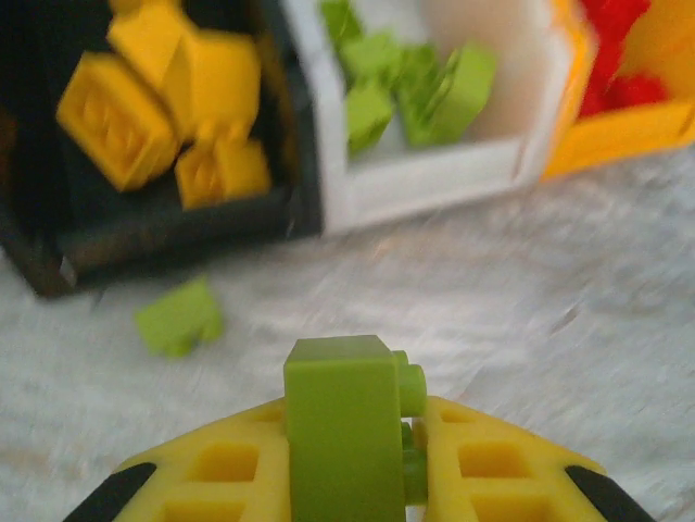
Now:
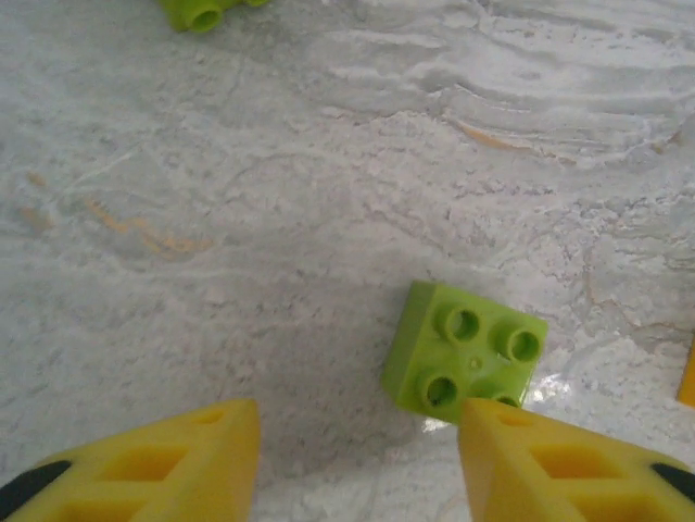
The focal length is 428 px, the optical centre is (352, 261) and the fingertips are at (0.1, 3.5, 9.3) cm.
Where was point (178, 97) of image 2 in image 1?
[165, 392]
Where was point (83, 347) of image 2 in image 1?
out of view
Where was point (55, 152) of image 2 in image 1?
[91, 429]
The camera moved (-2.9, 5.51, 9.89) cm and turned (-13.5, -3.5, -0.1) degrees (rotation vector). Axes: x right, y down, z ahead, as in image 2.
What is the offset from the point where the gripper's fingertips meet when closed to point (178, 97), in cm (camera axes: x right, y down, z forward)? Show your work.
Match in image 1: (165, 392)
Lens distortion: small
Without the rotation = (165, 392) rotated by (13.5, 3.5, 0.1) degrees = (202, 285)
Shift in y = 285 - 97 = 188 px
Pixels from centre = 285 - 261 = 24 px
Depth = (focal length * move down - pixels from centre * move ahead) / shift = (428 * 5.51 - 24 * 9.89) / 188 = (2358.28 - 237.36) / 188 = 2120.92 / 188 = 11.3 cm
Right of the camera = (x - centre x) * depth / focal length = (178 - 352) * 11.3 / 428 = -4.6 cm
Down from the camera = (y - centre y) * depth / focal length = (97 - 261) * 11.3 / 428 = -4.3 cm
Offset = (right, down, depth) - fingertips = (-4.6, -4.3, 11.3) - (0.1, 3.5, 9.3) = (-4.7, -7.8, 2.0) cm
Between the fingers? no
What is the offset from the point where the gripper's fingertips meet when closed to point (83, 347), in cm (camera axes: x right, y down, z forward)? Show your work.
Match in image 1: out of view, so can't triangulate
Depth: about 10.8 cm
Right of the camera = (x - centre x) * depth / focal length = (83 - 352) * 10.8 / 428 = -6.8 cm
Down from the camera = (y - centre y) * depth / focal length = (347 - 261) * 10.8 / 428 = 2.2 cm
Offset = (right, down, depth) - fingertips = (-6.8, 2.2, 10.8) - (0.1, 3.5, 9.3) = (-6.9, -1.3, 1.5) cm
Between the fingers? no
